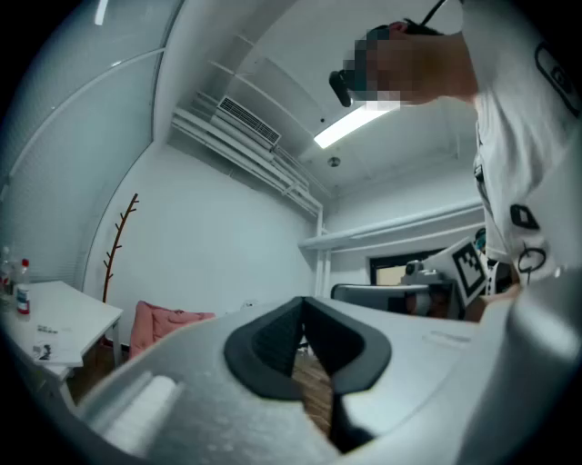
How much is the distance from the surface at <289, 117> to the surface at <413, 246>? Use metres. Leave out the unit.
2.67
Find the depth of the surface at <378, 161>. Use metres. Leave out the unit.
2.03
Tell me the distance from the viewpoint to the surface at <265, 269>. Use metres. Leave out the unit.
2.07
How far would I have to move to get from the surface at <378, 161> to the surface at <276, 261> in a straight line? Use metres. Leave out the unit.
2.49
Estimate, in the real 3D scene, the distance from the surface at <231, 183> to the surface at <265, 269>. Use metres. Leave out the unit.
1.44
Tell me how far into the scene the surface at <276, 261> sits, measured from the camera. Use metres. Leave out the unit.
2.26
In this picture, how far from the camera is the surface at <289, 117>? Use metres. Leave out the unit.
1.69
